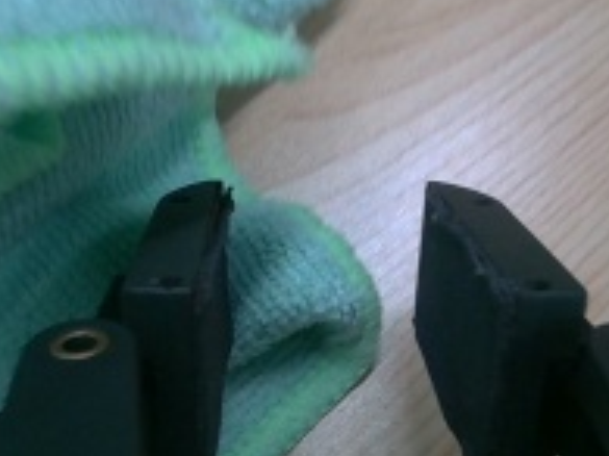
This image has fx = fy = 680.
Need the closer of the point at column 395, row 220 and the point at column 113, row 260 to the camera.
Answer:
point at column 113, row 260
What depth does the camera see the point at column 495, row 213 at, in millimetres? Just the number.
Answer:
91
Is the distance from the camera to the point at column 513, row 326 greater than the distance to the point at column 388, row 98? Answer yes or no.
Answer:
No
Looking at this photo, what's the depth of the point at column 332, row 32, in millimetres? Just the number.
Answer:
151
What is the true 3D distance from the point at column 113, row 260 to the point at column 395, row 220, in millimetres? Just the number.
Answer:
54
